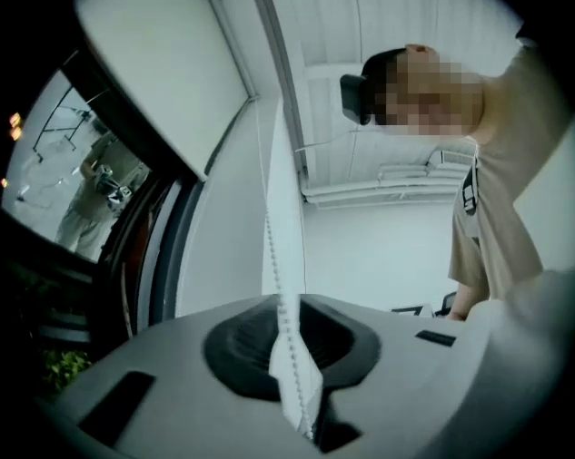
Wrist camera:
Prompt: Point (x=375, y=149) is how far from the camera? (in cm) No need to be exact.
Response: 146

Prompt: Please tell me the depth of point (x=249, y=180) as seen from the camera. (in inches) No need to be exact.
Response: 14

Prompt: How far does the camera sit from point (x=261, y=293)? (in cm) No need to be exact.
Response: 23

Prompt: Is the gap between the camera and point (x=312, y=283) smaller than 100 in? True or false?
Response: True.

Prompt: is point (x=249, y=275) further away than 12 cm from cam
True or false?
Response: True.

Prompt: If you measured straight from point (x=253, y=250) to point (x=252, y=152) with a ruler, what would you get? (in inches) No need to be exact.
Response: 14

